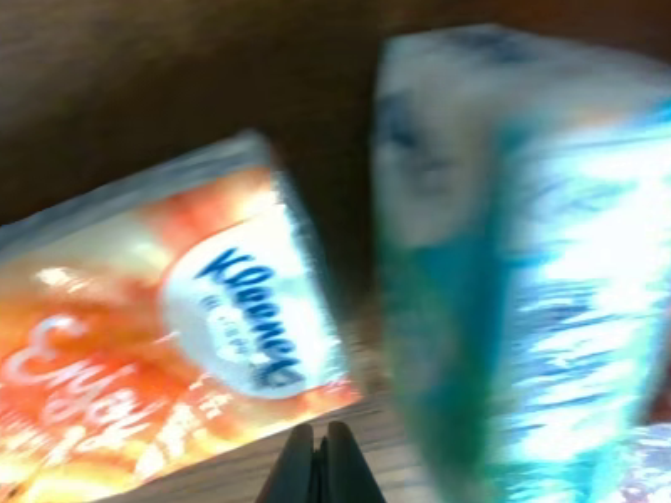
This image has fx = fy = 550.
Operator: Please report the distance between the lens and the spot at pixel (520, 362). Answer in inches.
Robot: Maybe 2.8in.
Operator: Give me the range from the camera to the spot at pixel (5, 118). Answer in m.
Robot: That's 0.091m.
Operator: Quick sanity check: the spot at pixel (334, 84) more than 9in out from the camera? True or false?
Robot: False.
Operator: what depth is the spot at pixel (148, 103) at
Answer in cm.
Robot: Somewhere near 9.4cm.
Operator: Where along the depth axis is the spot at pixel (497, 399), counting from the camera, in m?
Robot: The camera is 0.073m from the spot at pixel (497, 399).
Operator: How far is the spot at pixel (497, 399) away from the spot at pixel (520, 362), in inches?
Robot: Straight line: 0.3in.
